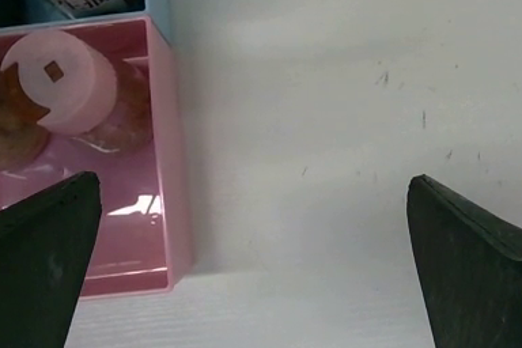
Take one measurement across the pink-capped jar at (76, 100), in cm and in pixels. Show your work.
Real size ≈ 4.4 cm
Opposite edges: (60, 133), (100, 53)
Apparent size = √((100 - 60)² + (133 - 53)²) = 89 px
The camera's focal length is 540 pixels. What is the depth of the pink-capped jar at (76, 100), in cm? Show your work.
Depth = focal length · real size / apparent size = 540 · 4.4 / 89 = 26.7 cm
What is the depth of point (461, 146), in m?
0.35
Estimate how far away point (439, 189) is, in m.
0.13
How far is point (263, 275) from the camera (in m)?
0.34
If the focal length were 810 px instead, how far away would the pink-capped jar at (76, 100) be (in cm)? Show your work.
Depth = focal length · real size / apparent size = 810 · 4.4 / 89 = 40.0 cm
